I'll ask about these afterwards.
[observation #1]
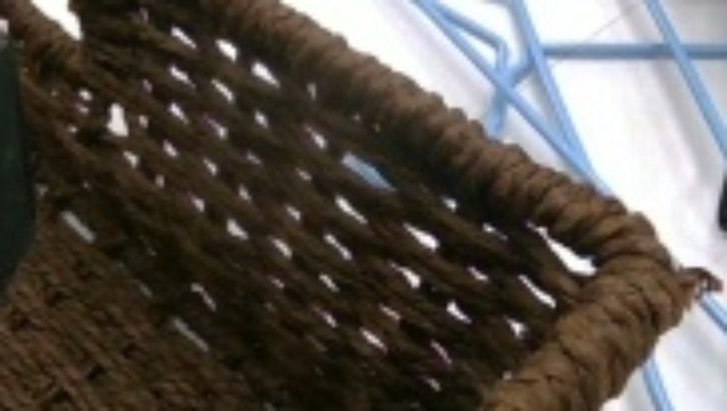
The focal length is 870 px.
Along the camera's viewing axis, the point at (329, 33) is 150 mm out.
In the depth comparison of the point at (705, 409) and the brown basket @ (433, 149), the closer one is the brown basket @ (433, 149).
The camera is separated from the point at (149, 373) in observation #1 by 230 mm.
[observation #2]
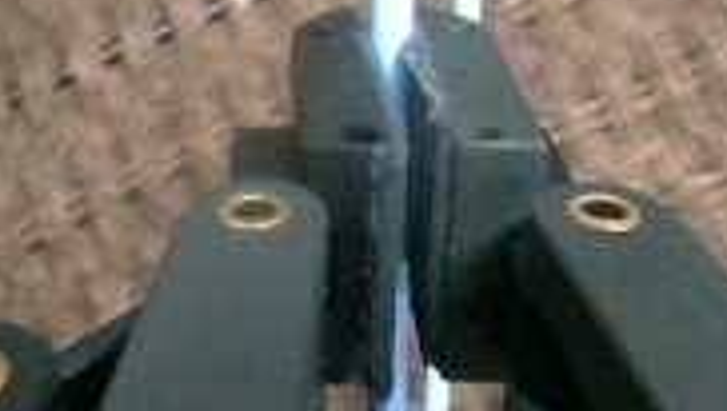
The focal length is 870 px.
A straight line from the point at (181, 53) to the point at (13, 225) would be 49 mm long.
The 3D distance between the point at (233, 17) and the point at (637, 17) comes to 89 mm.
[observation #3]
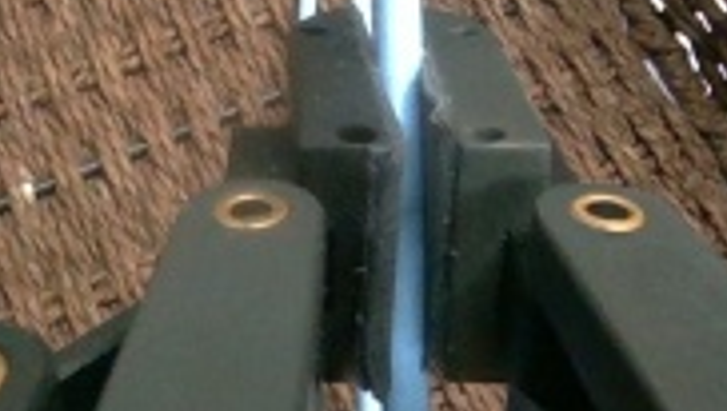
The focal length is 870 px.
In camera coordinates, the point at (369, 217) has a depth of 88 mm.
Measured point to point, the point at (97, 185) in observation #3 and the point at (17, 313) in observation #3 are 33 mm apart.
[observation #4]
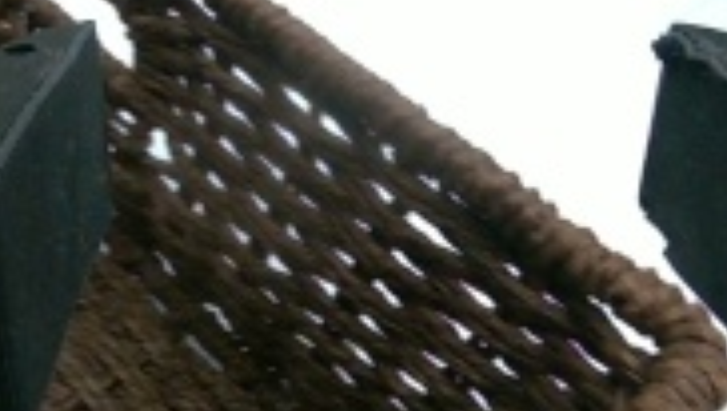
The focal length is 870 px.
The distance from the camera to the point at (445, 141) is 159 mm.
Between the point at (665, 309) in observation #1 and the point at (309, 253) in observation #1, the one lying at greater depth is the point at (309, 253) in observation #1.
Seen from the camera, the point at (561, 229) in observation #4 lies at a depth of 149 mm.
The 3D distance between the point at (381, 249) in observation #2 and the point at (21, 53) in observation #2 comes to 116 mm.
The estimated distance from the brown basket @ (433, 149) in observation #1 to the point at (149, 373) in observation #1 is 127 mm.
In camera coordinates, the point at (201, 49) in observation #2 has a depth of 179 mm.
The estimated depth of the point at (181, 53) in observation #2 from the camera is 179 mm.
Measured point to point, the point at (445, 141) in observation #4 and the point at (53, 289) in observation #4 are 85 mm apart.
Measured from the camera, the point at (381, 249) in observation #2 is 90 mm away.
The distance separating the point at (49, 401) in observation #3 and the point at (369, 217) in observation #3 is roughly 37 mm.
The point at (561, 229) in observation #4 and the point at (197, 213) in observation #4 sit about 106 mm from each other.
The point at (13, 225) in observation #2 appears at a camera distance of 170 mm.
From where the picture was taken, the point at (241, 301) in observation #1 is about 210 mm away.
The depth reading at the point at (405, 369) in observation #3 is 95 mm.
